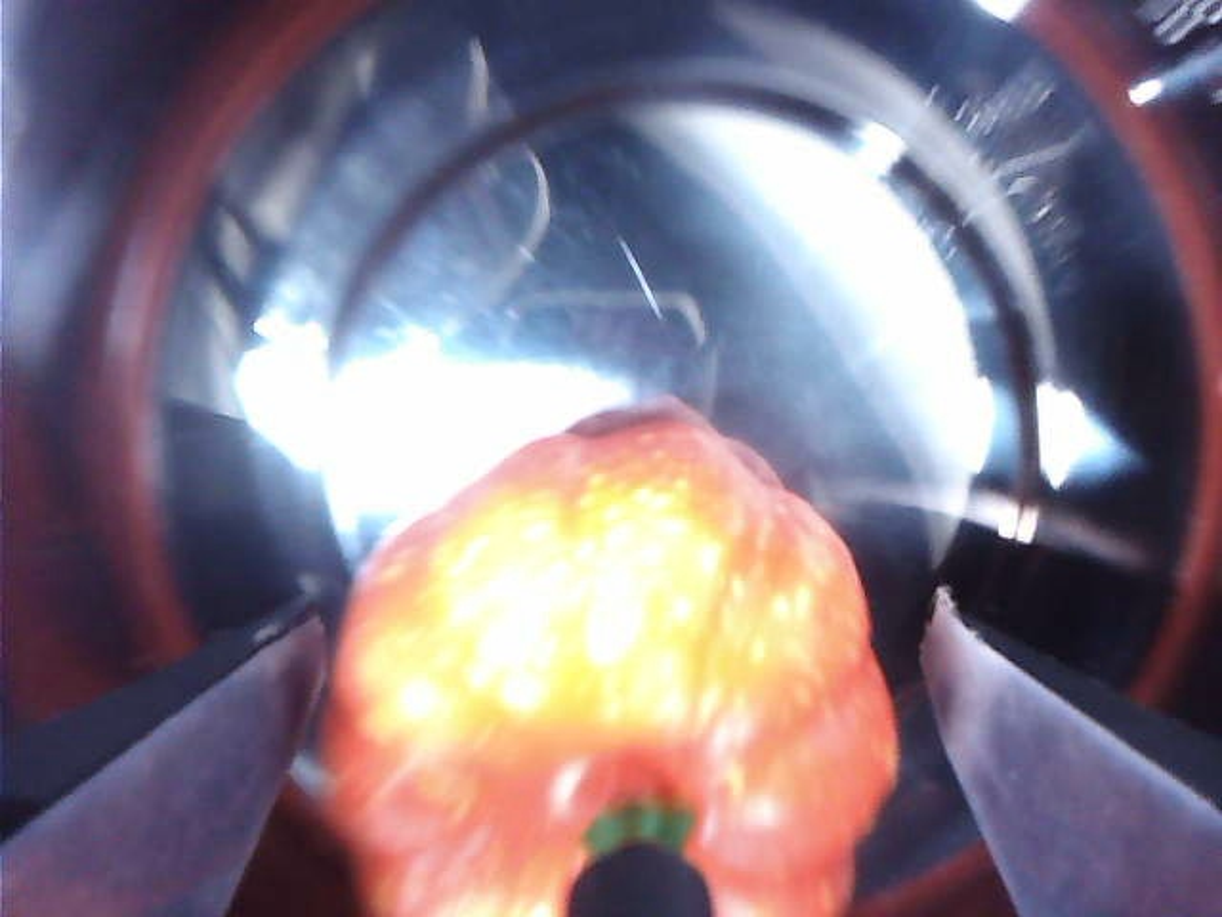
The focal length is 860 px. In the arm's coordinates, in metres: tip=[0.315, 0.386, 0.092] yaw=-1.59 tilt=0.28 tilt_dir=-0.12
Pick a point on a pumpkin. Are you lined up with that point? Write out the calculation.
Pumpkin: pixel (611, 652)
Going straight down, the gripper lands at: (625, 622)
Error right in the picture ≈ -0.003 m
Error up in the picture ≈ 0.007 m (measured parallel to the ground, though from here the point appears below the landing spot)
Picture right, in the arm's axes = (cos(yaw), sin(yaw)) = (cos(-1.59), sin(-1.59)) = (-0.019, -1.000)
Picture up, in the arm's axes = (-sin(yaw), cos(yaw)) = (1.000, -0.019)
Move = error right × picture right + error up × picture up = -0.003 × (-0.019, -1.000) + 0.007 × (1.000, -0.019) = (0.007, 0.003) m
Target = tip + move = (0.315, 0.386) + (0.007, 0.003) = (0.322, 0.389) m
Distance to move = √(0.007² + 0.003²) = 0.008 m
Lined up (within 0.02 m)? 0.008 < 0.02, so yes
